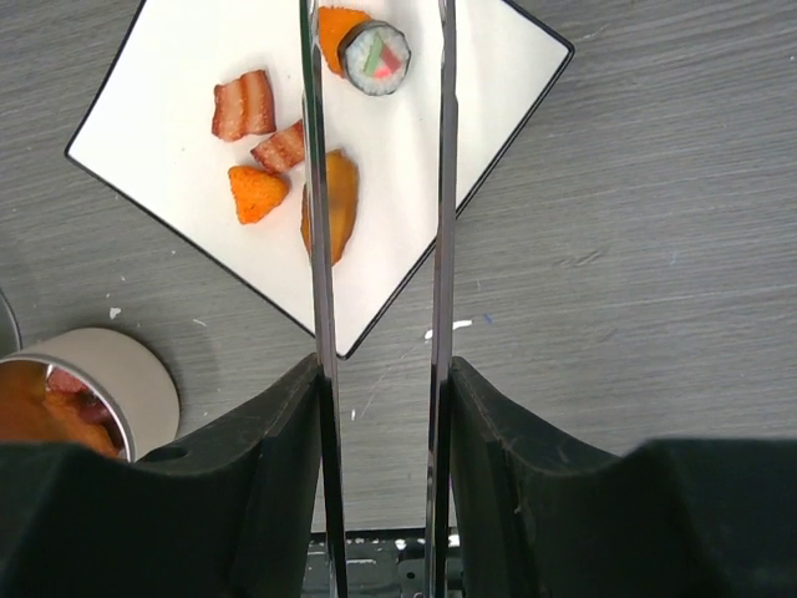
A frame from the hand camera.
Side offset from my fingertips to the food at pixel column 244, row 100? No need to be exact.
left 8 cm

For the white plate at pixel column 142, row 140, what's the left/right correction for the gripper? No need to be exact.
left 15 cm

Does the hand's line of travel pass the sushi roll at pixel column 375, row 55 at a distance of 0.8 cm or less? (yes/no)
no

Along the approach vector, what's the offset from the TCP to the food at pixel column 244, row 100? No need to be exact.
18 cm

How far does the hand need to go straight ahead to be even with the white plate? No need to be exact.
18 cm

